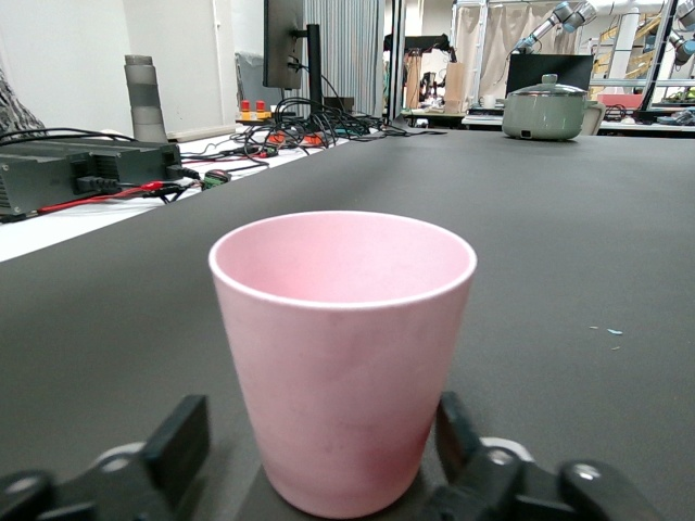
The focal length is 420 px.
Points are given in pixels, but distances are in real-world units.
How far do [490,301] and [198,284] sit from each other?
19.7 cm

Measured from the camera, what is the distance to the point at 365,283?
159 mm

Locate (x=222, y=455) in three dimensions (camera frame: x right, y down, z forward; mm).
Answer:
(-47, 70, 153)

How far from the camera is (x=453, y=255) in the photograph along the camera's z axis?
13.0 cm

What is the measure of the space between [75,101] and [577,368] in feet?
8.974

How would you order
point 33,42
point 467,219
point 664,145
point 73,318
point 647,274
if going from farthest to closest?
point 33,42 → point 664,145 → point 467,219 → point 647,274 → point 73,318

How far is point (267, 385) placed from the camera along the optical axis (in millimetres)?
109

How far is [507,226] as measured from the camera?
0.427 m

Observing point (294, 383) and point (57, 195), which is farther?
point (57, 195)

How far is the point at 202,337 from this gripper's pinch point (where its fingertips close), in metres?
0.097

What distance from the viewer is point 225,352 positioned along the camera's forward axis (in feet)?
0.702

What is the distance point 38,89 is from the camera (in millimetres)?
2046

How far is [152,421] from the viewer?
0.168 metres

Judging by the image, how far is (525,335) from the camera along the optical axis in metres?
0.232

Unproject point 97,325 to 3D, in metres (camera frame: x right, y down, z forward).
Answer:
(-0.145, 0.034, 0.239)

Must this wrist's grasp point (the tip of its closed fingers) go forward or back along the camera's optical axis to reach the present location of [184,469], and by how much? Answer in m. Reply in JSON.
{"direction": "back", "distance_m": 0.034}

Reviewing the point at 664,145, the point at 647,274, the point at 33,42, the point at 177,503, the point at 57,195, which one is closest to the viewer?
the point at 177,503

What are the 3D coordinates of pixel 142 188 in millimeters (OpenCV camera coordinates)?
(-257, -95, 517)

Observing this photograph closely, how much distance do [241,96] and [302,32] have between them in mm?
1356

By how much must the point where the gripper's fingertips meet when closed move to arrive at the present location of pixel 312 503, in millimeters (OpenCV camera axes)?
(-2, 11, -35)

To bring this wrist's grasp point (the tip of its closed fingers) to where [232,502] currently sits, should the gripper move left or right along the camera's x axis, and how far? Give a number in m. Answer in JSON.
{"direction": "left", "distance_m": 0.028}

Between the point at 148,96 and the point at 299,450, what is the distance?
3.697 ft

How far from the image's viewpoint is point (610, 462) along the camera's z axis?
5.96 inches

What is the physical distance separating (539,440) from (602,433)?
0.088ft

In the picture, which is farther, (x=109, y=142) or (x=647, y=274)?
(x=109, y=142)

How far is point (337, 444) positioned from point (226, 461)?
6.0 cm
